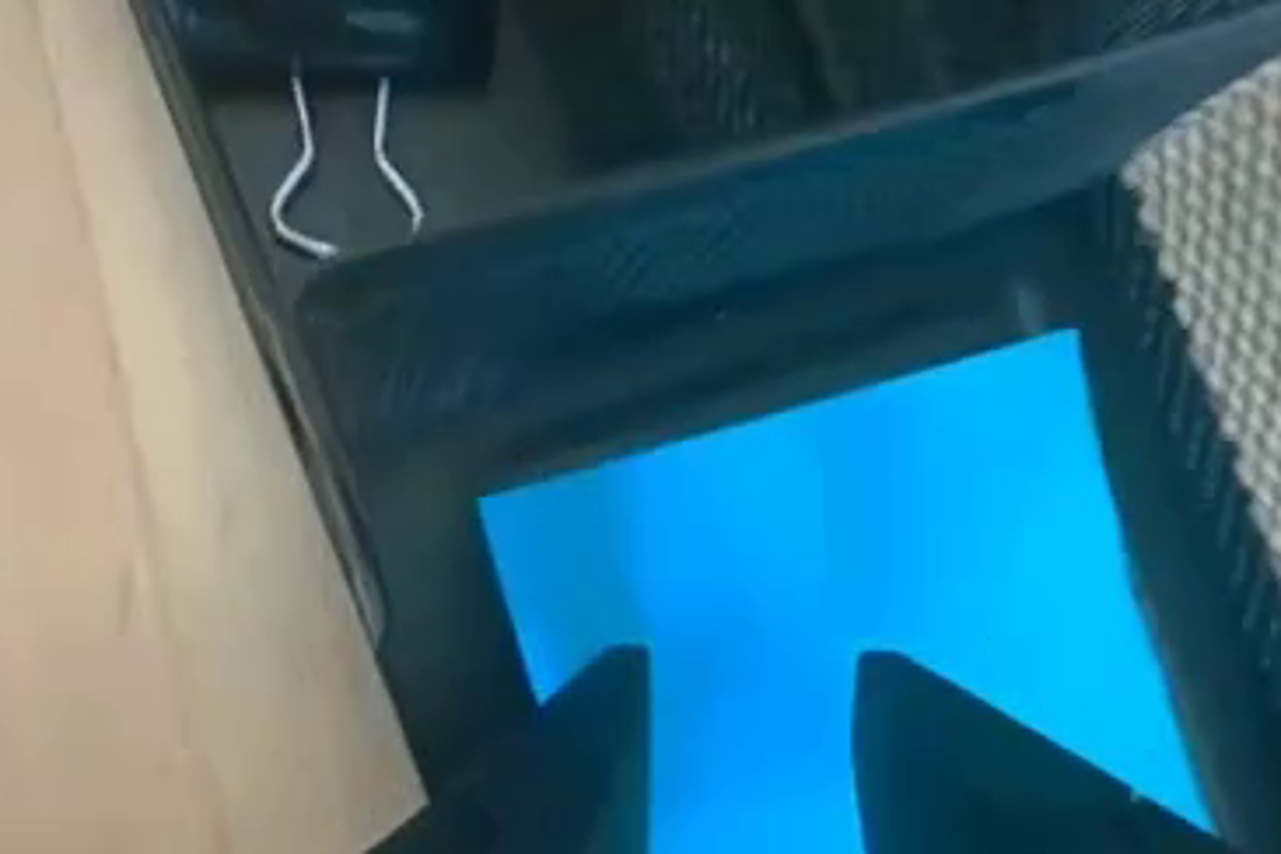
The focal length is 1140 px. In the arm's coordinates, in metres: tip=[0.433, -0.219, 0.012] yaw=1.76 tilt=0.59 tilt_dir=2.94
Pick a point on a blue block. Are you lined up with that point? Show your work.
Blue block: pixel (831, 575)
Going straight down, the gripper lands at: (739, 727)
Error right in the picture ≈ 0.010 m
Error up in the picture ≈ 0.015 m
Picture right, in the arm's axes = (cos(yaw), sin(yaw)) = (cos(1.76), sin(1.76)) = (-0.188, 0.982)
Picture up, in the arm's axes = (-sin(yaw), cos(yaw)) = (-0.982, -0.188)
Move = error right × picture right + error up × picture up = 0.010 × (-0.188, 0.982) + 0.015 × (-0.982, -0.188) = (-0.017, 0.007) m
Target = tip + move = (0.433, -0.219) + (-0.017, 0.007) = (0.416, -0.212) m
Length of the move = √((-0.017)² + 0.007²) = 0.018 m
Lined up (within 0.02 m)? 0.018 < 0.02, so yes
